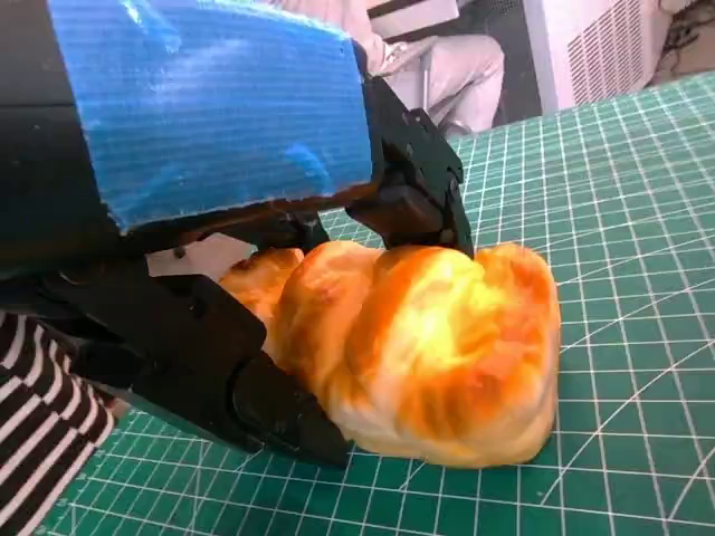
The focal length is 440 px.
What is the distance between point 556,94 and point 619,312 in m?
1.237

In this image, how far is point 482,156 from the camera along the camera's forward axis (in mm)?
249

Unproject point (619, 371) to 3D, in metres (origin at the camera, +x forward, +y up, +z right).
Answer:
(0.117, -0.027, 0.071)

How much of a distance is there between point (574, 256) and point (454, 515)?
0.100 m

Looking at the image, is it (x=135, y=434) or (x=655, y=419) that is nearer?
(x=655, y=419)

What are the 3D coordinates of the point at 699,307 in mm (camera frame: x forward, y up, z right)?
(123, -10, 97)

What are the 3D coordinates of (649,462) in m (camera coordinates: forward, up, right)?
(0.098, -0.043, 0.066)

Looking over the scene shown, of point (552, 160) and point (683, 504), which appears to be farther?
point (552, 160)

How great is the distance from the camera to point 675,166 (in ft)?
0.574

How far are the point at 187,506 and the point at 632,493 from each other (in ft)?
0.408

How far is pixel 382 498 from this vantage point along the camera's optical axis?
115 mm

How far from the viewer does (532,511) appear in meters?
0.099

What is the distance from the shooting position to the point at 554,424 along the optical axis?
0.113 m

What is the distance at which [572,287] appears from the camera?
0.481 ft

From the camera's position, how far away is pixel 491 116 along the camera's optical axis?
1.289m

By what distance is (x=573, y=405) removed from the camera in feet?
0.375

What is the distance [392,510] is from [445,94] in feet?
4.015

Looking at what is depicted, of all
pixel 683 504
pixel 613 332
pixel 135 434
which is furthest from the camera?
pixel 135 434

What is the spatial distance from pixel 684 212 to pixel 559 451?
0.104 m

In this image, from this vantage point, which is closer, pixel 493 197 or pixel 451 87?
pixel 493 197

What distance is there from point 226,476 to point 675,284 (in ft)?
0.500

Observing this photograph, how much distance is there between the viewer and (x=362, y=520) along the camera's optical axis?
0.112m

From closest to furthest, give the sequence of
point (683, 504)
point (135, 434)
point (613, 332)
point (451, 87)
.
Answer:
point (683, 504) < point (613, 332) < point (135, 434) < point (451, 87)
